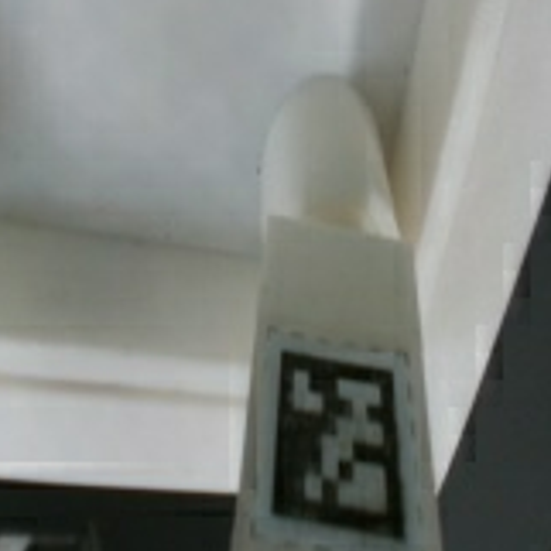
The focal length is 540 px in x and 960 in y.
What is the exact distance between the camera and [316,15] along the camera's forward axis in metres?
0.13

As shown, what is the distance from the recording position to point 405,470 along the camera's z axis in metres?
0.09

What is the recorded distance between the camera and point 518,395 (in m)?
0.19

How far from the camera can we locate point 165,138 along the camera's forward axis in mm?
142

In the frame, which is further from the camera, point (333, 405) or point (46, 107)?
point (46, 107)

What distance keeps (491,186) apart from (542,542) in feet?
0.47

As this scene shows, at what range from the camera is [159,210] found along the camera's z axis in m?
0.15

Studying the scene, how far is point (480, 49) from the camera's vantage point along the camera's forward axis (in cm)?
11.0

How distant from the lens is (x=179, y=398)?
0.464ft

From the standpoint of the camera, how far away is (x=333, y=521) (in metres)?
0.08

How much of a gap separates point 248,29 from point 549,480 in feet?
0.53

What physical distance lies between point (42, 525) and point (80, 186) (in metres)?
0.09

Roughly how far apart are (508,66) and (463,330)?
0.04 metres

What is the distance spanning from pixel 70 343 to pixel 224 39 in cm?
5.6

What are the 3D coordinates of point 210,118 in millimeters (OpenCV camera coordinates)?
(-17, -23, 141)

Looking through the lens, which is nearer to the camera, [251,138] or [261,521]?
[261,521]

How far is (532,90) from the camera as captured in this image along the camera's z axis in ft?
0.38

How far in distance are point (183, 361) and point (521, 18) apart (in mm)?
89

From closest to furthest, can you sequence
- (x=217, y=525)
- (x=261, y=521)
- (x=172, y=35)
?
(x=261, y=521), (x=172, y=35), (x=217, y=525)

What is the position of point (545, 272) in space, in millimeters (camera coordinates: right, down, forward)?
(86, -1, 171)

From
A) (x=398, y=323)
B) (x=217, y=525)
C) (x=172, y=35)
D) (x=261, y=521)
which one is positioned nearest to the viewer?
(x=261, y=521)

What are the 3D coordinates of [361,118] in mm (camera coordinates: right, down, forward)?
(21, -22, 135)
